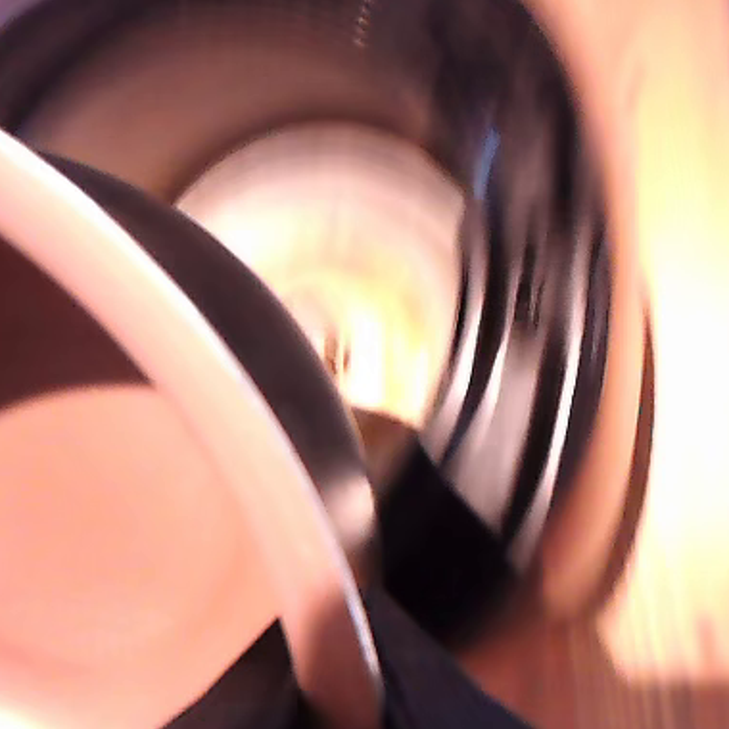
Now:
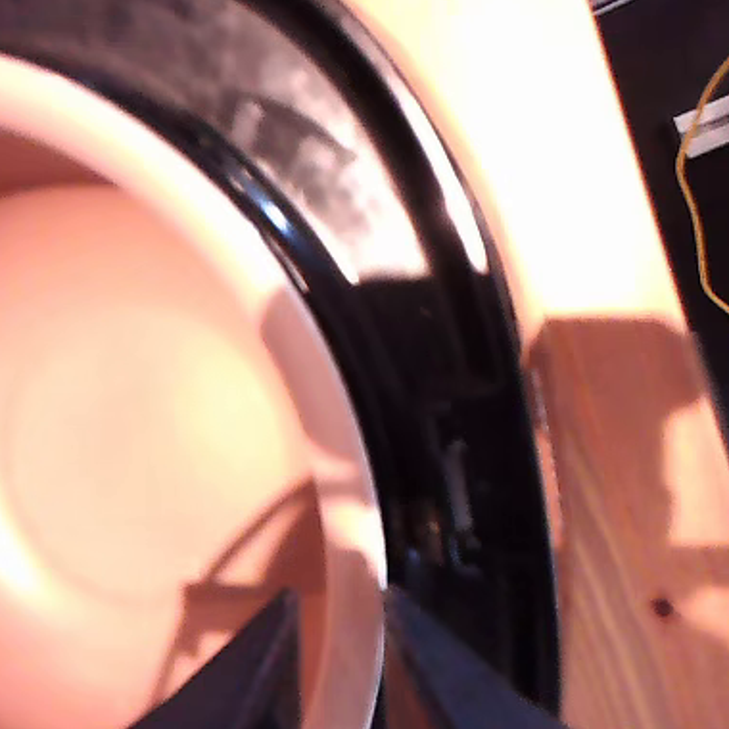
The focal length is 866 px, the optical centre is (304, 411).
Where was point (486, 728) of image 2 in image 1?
on the gripper
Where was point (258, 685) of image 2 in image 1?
on the gripper
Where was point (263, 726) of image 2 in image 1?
on the gripper
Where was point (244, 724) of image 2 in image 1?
on the gripper
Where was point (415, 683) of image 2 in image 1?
on the gripper
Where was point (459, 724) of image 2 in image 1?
on the gripper
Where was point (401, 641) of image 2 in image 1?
on the gripper
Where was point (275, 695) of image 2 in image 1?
on the gripper
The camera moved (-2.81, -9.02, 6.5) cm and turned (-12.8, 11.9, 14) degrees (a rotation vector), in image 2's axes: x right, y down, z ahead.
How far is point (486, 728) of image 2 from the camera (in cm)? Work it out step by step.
In image 1: it moves with the camera, so can't triangulate
Depth by eye ≈ 8.8 cm
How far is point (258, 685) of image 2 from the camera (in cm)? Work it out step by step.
In image 1: it moves with the camera, so can't triangulate
Depth by eye ≈ 9.9 cm
